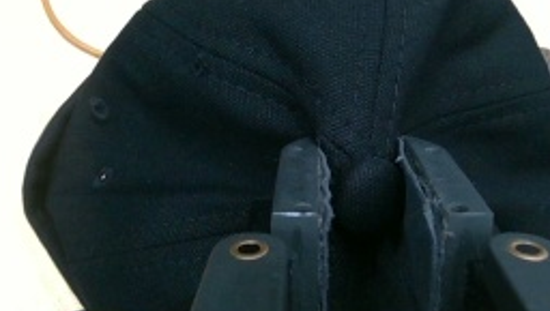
The camera's distance to the black cap at x=327, y=50 is greater than its distance to the point at x=301, y=303 by 3 cm.
The distance between the lens and the point at x=304, y=176 is 9 cm.
The point at x=473, y=63 sits 13 cm from the camera.
The camera sees the point at x=252, y=65 at a depth of 12 cm.
In this image, the depth of the point at x=243, y=31 is roughly 12 cm.
The 3D distance between the black cap at x=327, y=50 and the point at x=304, y=176 comes to 4 cm.
The distance from the point at x=288, y=41 to the point at x=172, y=106 is 4 cm.
